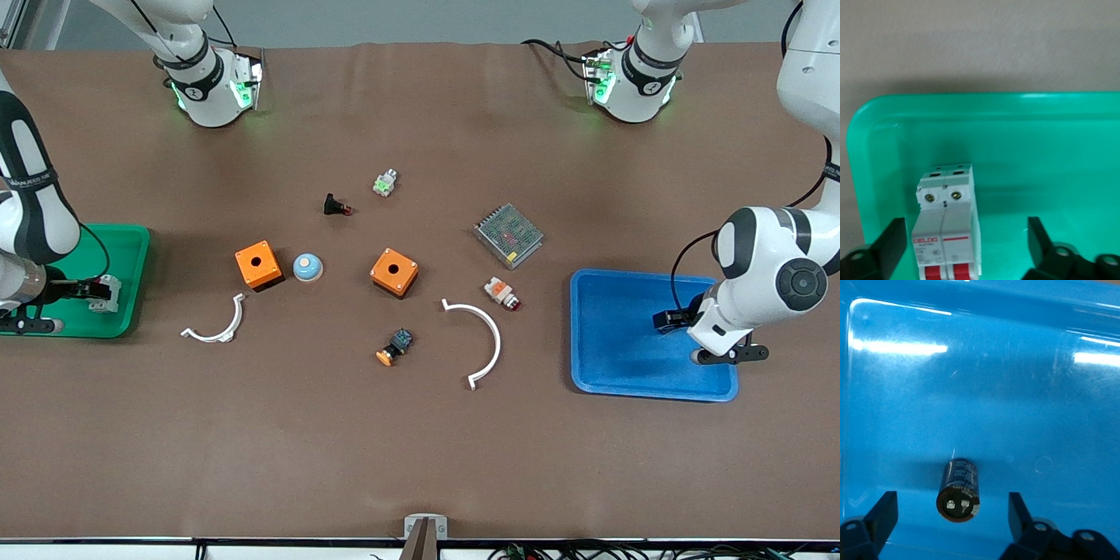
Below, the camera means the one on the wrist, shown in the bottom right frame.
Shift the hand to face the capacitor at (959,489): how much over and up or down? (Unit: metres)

right by 0.006 m, up by 0.018 m

